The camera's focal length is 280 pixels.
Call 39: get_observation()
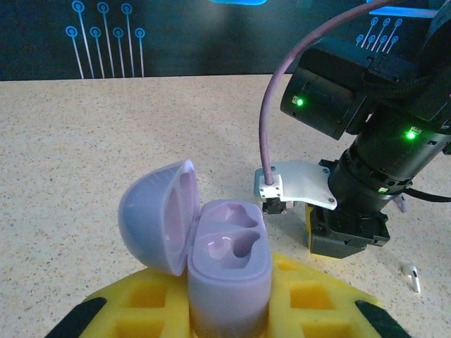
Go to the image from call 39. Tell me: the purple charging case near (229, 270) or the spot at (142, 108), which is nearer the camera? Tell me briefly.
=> Pretty sure it's the purple charging case near (229, 270).
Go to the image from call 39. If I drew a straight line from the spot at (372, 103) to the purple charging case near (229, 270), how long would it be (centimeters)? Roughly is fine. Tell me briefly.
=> Around 20 centimeters, point to point.
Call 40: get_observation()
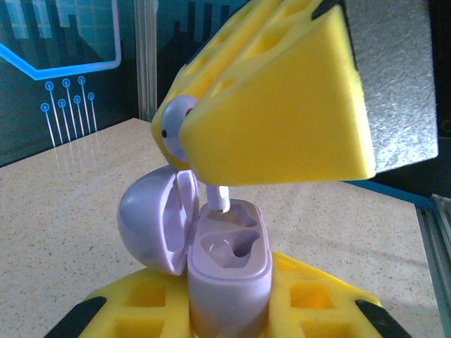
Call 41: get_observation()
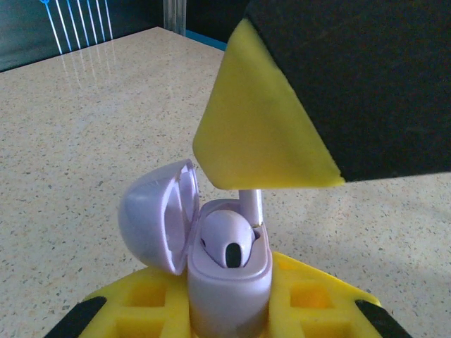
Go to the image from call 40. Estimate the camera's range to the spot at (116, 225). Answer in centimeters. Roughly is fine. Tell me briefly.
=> It's 40 centimeters away.
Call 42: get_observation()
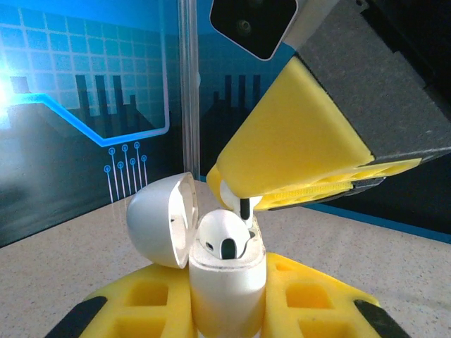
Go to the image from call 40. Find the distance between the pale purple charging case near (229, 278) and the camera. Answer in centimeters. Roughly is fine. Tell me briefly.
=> About 6 centimeters from the camera.
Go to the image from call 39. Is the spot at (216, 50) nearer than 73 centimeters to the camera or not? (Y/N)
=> Y
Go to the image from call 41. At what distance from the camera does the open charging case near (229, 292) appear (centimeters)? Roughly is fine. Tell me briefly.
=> I'd say 6 centimeters.
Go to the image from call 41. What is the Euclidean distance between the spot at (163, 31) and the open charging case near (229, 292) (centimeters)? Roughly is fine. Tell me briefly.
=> My estimate is 66 centimeters.
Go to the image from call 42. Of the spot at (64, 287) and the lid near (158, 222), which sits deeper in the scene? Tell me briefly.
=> The spot at (64, 287), by depth.
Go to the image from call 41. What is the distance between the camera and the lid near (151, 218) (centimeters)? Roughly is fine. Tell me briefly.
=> Its depth is about 6 centimeters.
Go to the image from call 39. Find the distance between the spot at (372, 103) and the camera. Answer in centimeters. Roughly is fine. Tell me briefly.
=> The spot at (372, 103) sits about 21 centimeters away.
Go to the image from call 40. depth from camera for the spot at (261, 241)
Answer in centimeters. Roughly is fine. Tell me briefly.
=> It's roughly 7 centimeters from the lens.
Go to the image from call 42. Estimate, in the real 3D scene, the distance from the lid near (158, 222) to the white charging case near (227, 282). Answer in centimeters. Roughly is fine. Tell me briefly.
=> Close to 2 centimeters.
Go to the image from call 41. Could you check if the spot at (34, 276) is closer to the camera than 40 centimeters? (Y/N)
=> Y
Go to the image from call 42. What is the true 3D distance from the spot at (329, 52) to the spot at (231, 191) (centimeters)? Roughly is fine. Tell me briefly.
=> About 5 centimeters apart.
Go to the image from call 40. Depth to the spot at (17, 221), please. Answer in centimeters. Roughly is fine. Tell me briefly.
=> Maybe 38 centimeters.
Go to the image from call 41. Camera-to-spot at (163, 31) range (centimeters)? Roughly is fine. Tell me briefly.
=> Looks like 61 centimeters.
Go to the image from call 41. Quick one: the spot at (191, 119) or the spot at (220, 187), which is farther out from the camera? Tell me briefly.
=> the spot at (191, 119)
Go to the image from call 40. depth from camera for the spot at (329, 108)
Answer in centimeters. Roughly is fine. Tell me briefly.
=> About 5 centimeters.
